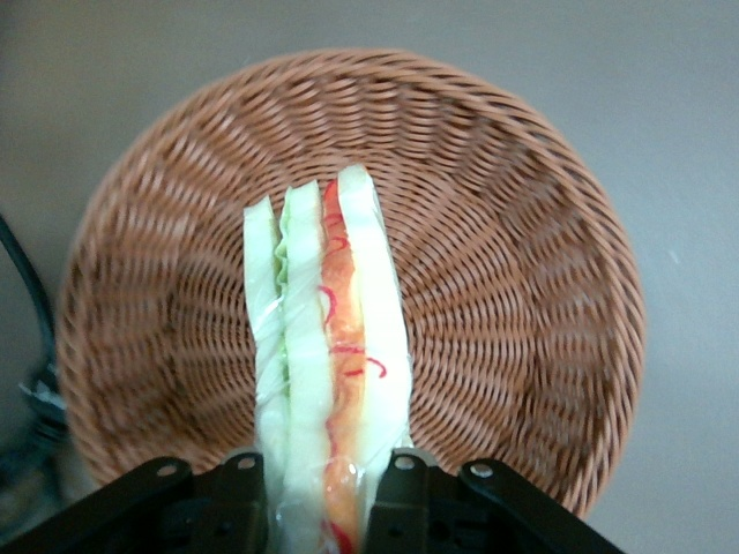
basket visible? yes
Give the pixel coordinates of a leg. not found
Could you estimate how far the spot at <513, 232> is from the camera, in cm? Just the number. 25.5
